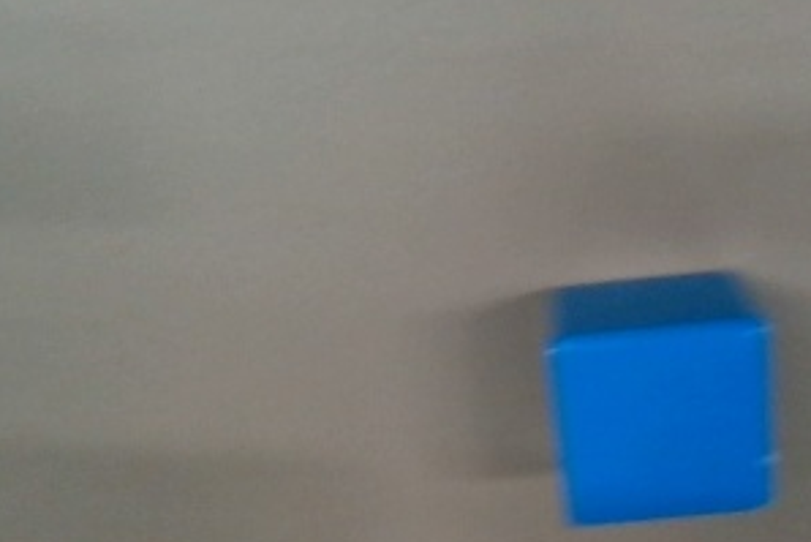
Operator: For grasp planning: is the width of the blue block at (659,396) more than 1 inch?
A: No B: Yes
Robot: B
Operator: Holding the camera still, in which sideways direction must the blue block at (659,396) be moved to be centred in the image?
A: right B: left
Robot: B
